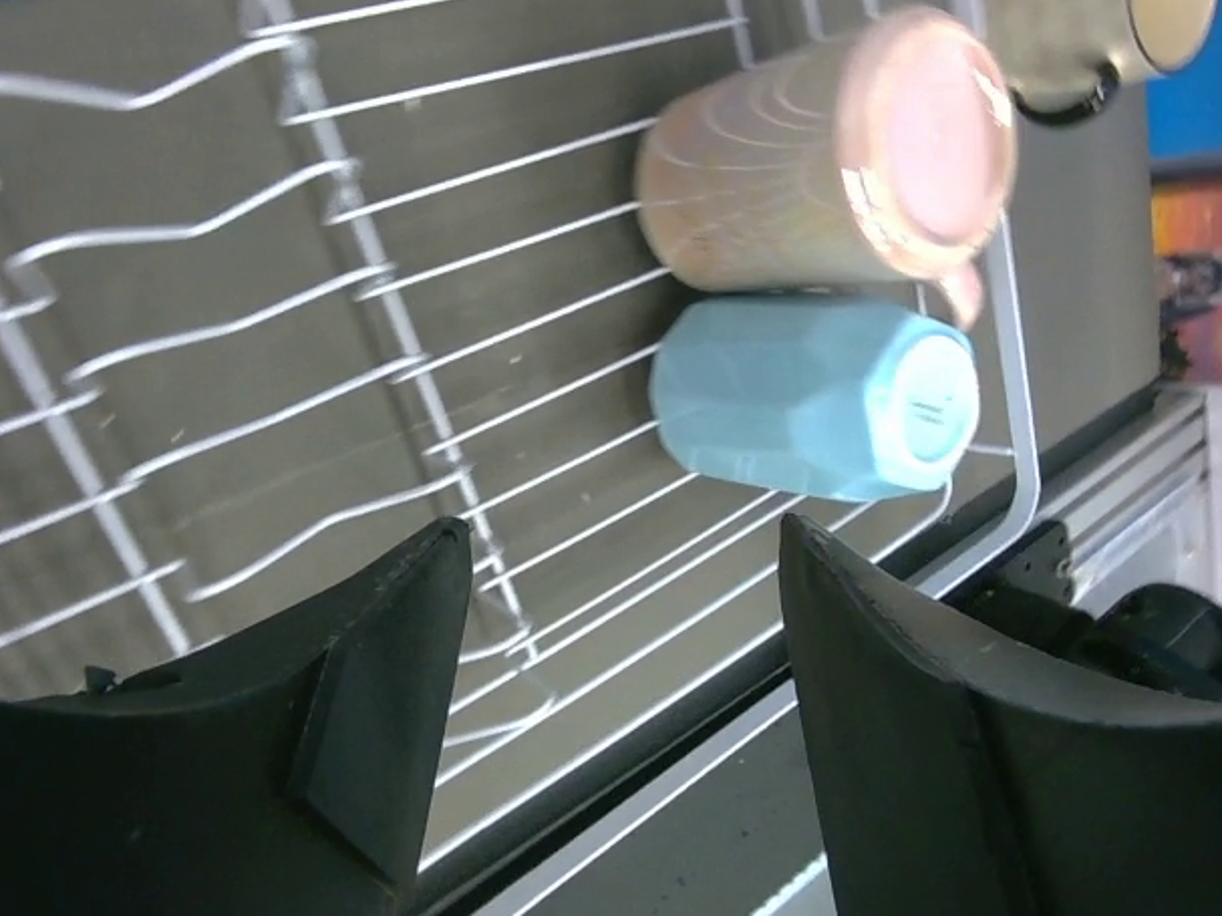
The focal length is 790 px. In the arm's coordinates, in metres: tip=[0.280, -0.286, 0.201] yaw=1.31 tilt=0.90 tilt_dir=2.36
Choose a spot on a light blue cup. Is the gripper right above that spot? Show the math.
Light blue cup: pixel (832, 397)
Going straight down, the gripper lands at: (372, 436)
Gap right in the picture ~ 0.119 m
Gap up in the picture ~ 0.016 m
Picture right, in the arm's axes = (cos(yaw), sin(yaw)) = (cos(1.31), sin(1.31)) = (0.258, 0.966)
Picture up, in the arm's axes = (-sin(yaw), cos(yaw)) = (-0.966, 0.258)
Move = gap right * picture right + gap up * picture up = 0.119 * (0.258, 0.966) + 0.016 * (-0.966, 0.258) = (0.015, 0.119) m
Goal = tip + move = (0.280, -0.286) + (0.015, 0.119) = (0.295, -0.167) m
Length of the move = sqrt(0.015**2 + 0.119**2) = 0.120 m
Lined up (within 0.02 m)? 0.120 >= 0.02, so no
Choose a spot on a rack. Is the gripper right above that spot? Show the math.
Rack: pixel (532, 665)
Going straight down, the gripper lands at: (372, 436)
Gap right in the picture ~ 0.067 m
Gap up in the picture ~ -0.109 m
Picture right, in the arm's axes = (cos(yaw), sin(yaw)) = (cos(1.31), sin(1.31)) = (0.258, 0.966)
Picture up, in the arm's axes = (-sin(yaw), cos(yaw)) = (-0.966, 0.258)
Move = gap right * picture right + gap up * picture up = 0.067 * (0.258, 0.966) + (-0.109) * (-0.966, 0.258) = (0.123, 0.037) m
Goal = tip + move = (0.280, -0.286) + (0.123, 0.037) = (0.403, -0.249) m
Length of the move = sqrt(0.123**2 + 0.037**2) = 0.128 m
Lined up (within 0.02 m)? 0.128 >= 0.02, so no
